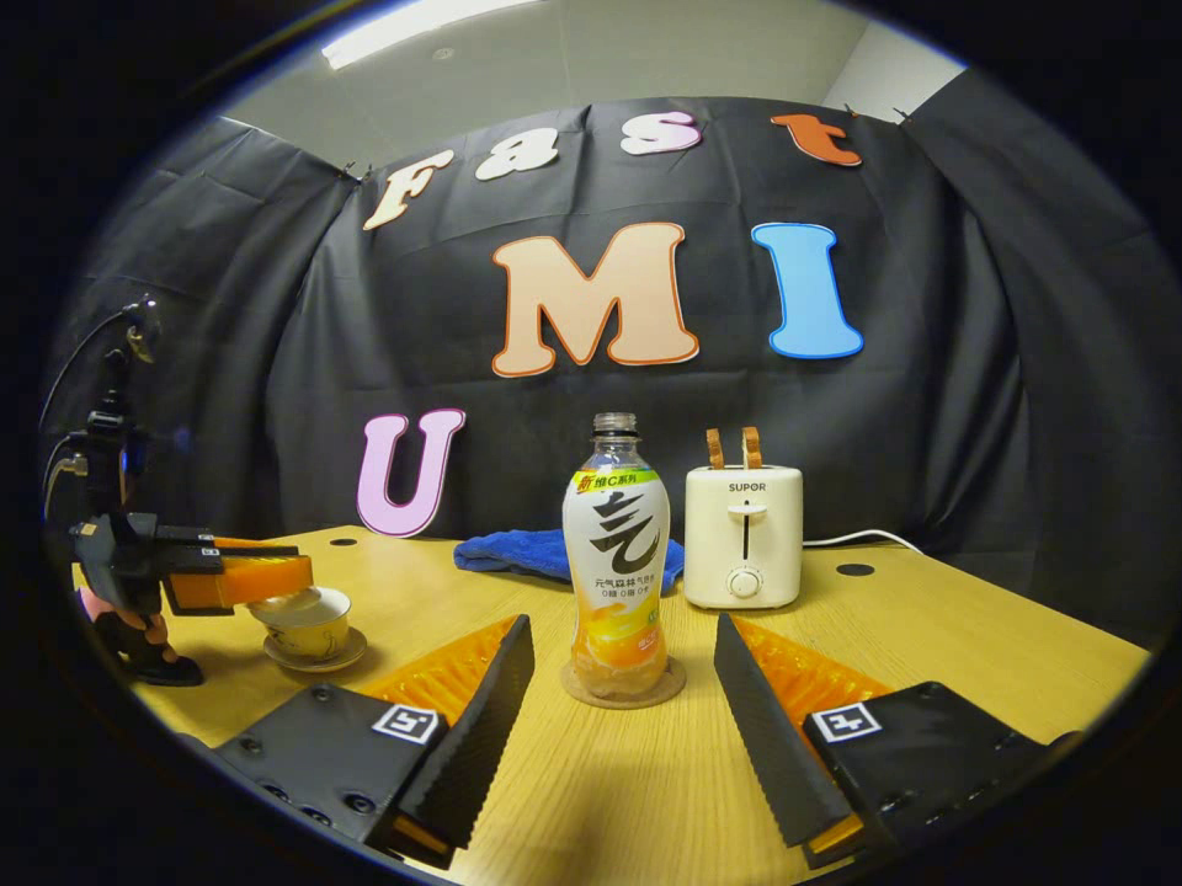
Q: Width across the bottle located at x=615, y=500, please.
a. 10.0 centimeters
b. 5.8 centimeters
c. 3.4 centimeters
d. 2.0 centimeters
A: b.
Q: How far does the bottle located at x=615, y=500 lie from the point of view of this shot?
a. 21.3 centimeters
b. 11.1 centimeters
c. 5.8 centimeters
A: a.
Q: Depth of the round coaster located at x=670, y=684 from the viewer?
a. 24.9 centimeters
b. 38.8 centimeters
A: a.
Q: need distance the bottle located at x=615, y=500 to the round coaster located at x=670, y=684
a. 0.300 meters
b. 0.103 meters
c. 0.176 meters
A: c.
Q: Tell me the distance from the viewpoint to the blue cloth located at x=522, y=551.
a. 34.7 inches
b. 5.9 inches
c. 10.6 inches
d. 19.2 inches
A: d.
